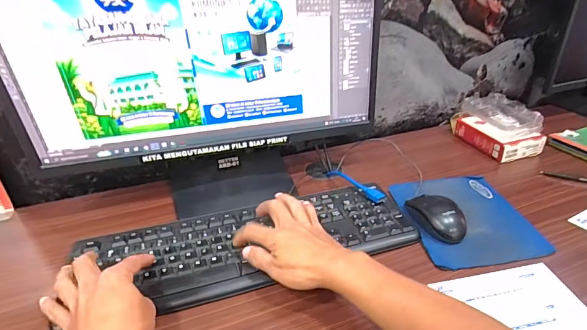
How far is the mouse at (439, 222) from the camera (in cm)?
54.0
